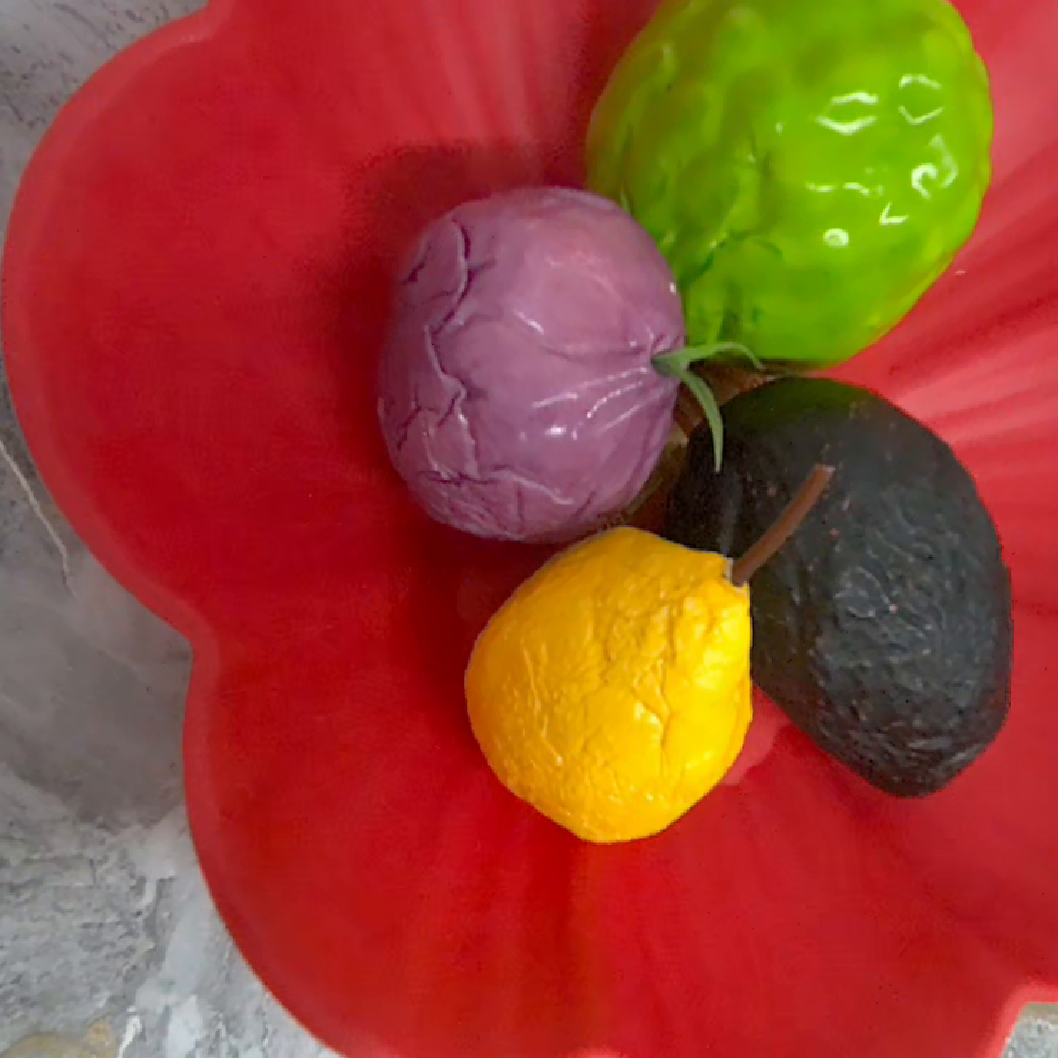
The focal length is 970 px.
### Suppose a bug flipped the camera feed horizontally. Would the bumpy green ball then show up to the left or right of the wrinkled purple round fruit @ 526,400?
Left.

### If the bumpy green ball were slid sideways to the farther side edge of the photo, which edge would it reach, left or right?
Left.

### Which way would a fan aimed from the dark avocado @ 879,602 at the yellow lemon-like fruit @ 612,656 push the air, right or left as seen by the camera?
Left.

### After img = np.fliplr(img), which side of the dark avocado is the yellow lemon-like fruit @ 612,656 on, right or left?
Right.

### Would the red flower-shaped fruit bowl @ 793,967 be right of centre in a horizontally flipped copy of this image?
No.

